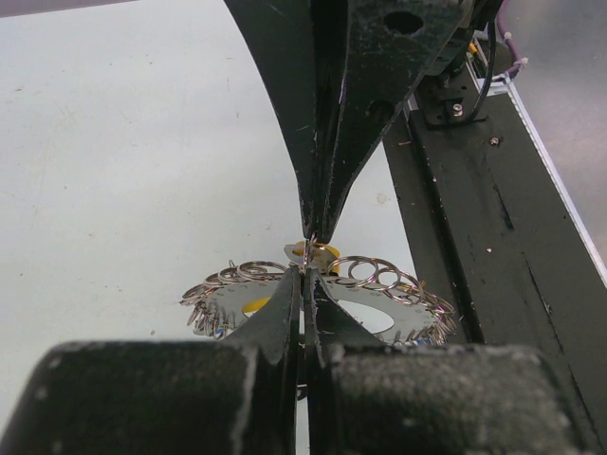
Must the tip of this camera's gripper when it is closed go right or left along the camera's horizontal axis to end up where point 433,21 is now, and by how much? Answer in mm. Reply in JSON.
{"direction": "right", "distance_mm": 30}

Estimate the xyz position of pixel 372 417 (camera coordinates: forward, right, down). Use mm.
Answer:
(30, 5, 15)

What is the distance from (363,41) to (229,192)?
0.33 m

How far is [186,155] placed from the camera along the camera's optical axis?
0.43 metres

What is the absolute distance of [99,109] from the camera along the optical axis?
475mm

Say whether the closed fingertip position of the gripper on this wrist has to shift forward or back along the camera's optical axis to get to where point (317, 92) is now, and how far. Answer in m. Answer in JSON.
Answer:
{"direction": "back", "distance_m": 0.042}

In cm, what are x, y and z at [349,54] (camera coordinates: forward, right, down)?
(9.0, 1.0, -4.3)

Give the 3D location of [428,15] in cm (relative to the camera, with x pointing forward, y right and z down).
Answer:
(7.9, 2.6, -4.6)

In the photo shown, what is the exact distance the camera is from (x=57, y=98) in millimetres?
489

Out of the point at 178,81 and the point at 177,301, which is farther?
the point at 178,81

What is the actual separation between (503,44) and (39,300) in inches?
24.31

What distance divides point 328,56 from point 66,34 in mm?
626

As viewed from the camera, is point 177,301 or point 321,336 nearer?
point 321,336

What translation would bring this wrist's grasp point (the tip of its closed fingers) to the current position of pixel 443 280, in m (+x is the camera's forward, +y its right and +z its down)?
(0.203, 0.132, 0.030)

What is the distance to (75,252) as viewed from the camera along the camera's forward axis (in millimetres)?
385

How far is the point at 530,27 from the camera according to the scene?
488 mm

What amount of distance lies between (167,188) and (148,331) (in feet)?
0.52

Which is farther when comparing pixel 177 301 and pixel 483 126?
pixel 483 126

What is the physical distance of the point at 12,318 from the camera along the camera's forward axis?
0.36 metres

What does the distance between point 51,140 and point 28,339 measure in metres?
0.25

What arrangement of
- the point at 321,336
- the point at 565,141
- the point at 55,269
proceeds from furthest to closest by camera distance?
the point at 565,141, the point at 55,269, the point at 321,336

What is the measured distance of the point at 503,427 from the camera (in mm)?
30

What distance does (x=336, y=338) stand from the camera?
0.08 m

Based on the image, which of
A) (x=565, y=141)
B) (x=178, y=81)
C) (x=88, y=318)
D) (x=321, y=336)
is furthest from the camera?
(x=178, y=81)

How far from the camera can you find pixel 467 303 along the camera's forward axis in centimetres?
33.8

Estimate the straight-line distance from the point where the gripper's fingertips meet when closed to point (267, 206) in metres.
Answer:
0.25

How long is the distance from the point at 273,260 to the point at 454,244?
0.584 ft
